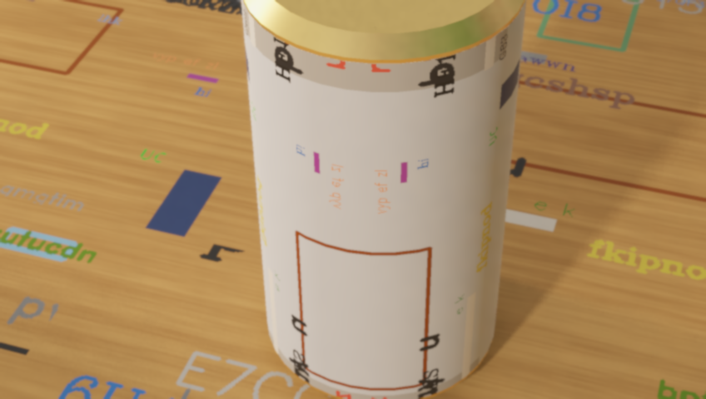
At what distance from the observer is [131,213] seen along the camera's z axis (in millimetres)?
404

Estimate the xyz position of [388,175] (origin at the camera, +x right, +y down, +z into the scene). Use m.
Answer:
(0.008, -0.005, 0.284)

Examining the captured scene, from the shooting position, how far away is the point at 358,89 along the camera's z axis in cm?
26.9

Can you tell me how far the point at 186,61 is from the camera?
468 mm

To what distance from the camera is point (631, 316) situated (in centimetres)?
36.8

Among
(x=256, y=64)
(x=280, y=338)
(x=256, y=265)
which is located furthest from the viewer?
(x=256, y=265)

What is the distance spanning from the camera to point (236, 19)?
0.489 m

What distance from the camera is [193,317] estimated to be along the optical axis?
369 millimetres

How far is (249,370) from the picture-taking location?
354mm

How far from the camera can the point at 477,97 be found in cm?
27.9

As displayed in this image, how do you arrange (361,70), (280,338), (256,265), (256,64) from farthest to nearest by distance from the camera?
(256,265) > (280,338) > (256,64) > (361,70)

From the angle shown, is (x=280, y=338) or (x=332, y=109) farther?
(x=280, y=338)

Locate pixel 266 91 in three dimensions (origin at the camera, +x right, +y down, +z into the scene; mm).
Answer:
(-20, -25, 286)

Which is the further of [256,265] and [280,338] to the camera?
[256,265]

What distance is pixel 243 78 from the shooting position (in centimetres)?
46.0

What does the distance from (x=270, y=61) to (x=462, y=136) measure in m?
0.046

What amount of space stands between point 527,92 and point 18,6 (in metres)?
0.206

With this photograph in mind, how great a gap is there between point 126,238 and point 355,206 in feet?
0.417

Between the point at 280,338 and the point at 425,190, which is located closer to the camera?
the point at 425,190

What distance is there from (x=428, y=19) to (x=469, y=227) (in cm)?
6.0

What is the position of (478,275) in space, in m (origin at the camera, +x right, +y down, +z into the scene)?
(0.032, 0.020, 0.321)

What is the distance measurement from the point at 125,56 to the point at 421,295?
205 millimetres

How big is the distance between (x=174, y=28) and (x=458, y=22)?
238 mm
